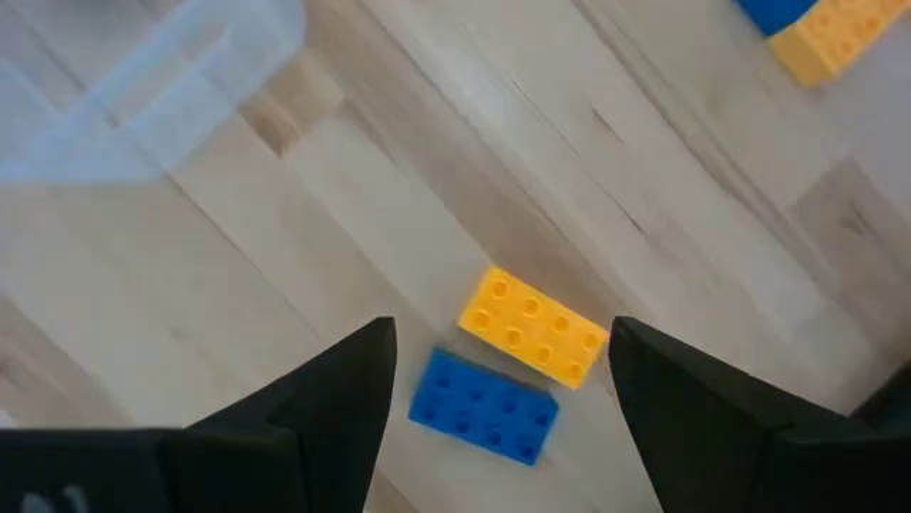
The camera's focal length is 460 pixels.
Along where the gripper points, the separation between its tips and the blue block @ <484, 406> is 7.8 centimeters.
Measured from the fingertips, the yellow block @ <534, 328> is 10.5 centimeters away.
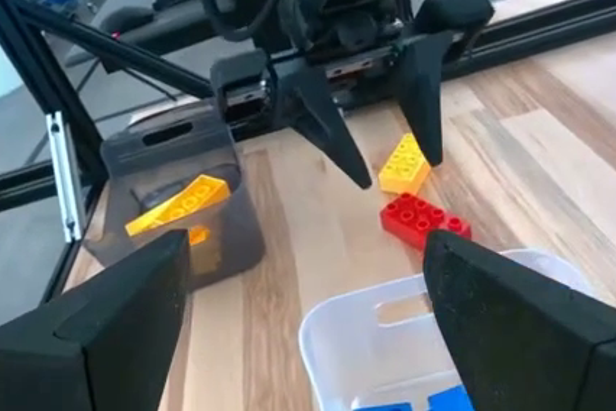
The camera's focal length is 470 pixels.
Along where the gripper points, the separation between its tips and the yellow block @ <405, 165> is 29.4 centimeters.
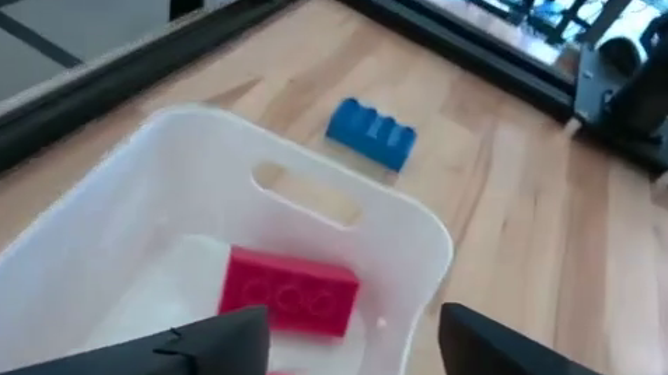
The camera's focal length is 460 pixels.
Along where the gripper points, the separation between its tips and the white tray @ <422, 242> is 9.8 centimeters.
